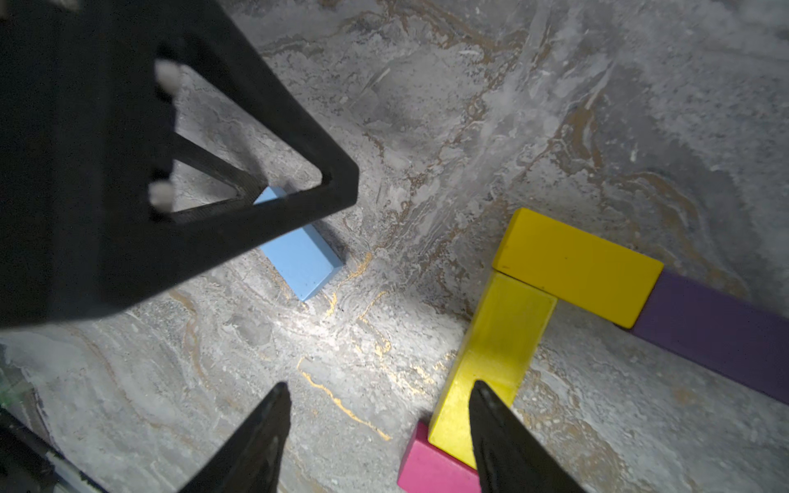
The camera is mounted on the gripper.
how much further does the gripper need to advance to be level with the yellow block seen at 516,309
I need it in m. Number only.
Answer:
0.043
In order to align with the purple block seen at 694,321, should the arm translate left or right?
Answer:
right
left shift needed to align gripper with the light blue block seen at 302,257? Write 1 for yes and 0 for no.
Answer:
1
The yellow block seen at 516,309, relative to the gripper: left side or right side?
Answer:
right
